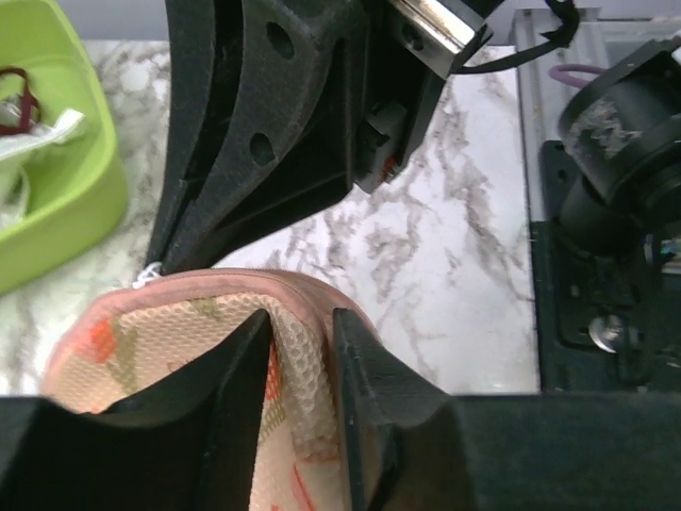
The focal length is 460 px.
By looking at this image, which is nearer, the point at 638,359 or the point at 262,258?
the point at 638,359

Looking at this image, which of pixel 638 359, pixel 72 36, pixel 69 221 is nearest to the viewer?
pixel 638 359

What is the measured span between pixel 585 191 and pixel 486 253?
85 millimetres

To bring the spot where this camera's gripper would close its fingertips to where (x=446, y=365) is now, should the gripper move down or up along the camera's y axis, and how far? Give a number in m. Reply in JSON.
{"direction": "down", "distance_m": 0.059}

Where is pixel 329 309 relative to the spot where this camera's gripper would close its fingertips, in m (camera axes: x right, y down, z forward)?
(0.009, -0.003, 0.002)

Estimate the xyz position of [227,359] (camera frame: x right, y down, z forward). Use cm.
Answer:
(-2.4, 2.2, 9.8)

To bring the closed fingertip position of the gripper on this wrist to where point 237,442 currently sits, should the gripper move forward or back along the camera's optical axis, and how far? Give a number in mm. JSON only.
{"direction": "back", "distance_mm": 56}

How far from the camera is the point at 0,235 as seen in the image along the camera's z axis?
320 mm

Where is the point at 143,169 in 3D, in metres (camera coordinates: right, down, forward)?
(-0.199, -0.086, 0.456)

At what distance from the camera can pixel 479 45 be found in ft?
0.31

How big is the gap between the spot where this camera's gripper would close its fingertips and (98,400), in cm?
8.7

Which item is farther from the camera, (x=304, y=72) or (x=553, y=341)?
(x=553, y=341)

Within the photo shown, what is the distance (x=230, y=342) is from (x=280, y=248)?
11.32 inches

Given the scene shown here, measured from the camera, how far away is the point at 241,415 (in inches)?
3.77

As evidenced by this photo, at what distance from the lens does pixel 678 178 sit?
0.26m

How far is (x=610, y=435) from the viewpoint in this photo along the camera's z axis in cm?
3.3

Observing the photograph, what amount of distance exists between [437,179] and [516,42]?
22.7 cm

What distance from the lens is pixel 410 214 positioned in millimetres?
406

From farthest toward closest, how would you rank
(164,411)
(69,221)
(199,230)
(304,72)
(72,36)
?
(72,36), (69,221), (199,230), (304,72), (164,411)

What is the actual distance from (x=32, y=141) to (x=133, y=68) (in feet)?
0.59

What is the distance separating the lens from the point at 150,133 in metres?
0.48

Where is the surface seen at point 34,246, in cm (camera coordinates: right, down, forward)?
(-23.9, -0.7, 34.9)

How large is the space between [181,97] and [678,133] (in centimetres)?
25.2

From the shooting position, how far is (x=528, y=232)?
1.282 feet

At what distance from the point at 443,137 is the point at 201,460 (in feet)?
1.41

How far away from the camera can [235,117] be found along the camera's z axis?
11.6cm

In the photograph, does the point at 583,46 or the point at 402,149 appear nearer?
the point at 402,149
